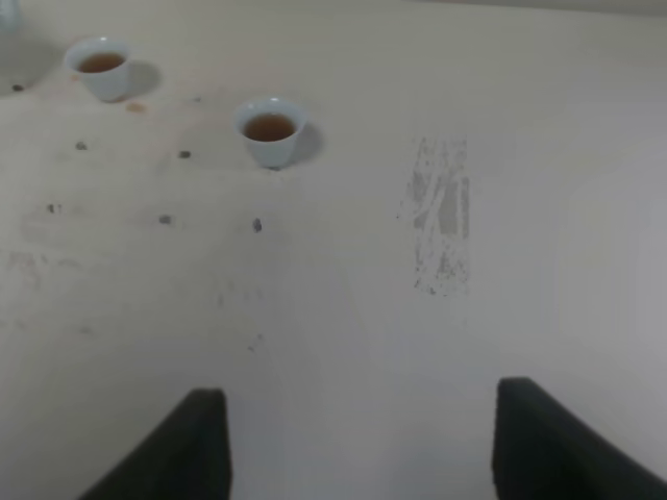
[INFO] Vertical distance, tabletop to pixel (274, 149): 3.2 cm.
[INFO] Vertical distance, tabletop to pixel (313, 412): 0.0 cm.
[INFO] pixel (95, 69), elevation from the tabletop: 2.8 cm.
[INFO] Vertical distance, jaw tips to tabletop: 25.6 cm.
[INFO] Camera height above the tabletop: 36.9 cm.
